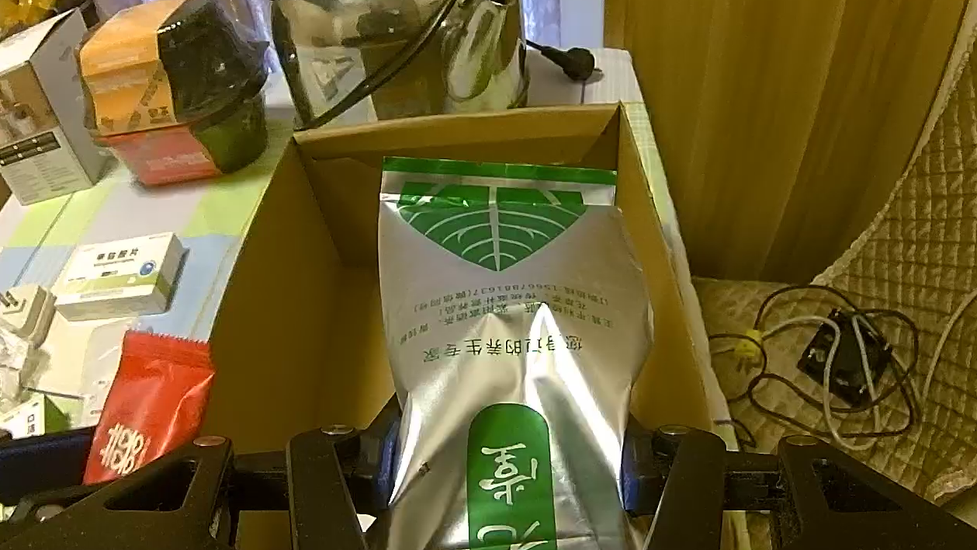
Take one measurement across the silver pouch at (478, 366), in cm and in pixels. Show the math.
Real size ~ 5.1 cm
Edges: (391, 364), (638, 371)
Size in the image = sqrt((638 - 391)**2 + (371 - 364)**2) = 247 px
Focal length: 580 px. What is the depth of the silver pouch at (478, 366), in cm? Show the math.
Depth = focal length * real size / size in the image = 580 * 5.1 / 247 = 12.0 cm
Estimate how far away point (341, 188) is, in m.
0.377
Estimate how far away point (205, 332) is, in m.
0.410
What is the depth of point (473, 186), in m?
0.164
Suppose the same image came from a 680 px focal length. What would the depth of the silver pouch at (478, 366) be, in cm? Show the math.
Depth = focal length * real size / size in the image = 680 * 5.1 / 247 = 14.0 cm
